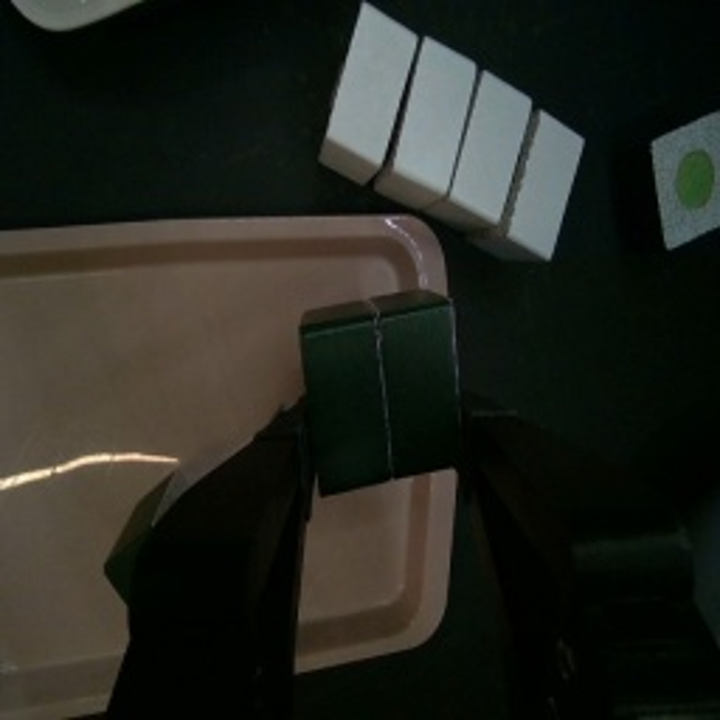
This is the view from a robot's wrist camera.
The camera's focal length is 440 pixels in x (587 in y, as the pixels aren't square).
Check the photo: how much farther is the surface at column 662, row 364 than the pink plate @ column 113, row 338 (cm)? Roughly is fine. Say it as you would aloud. Five centimetres.
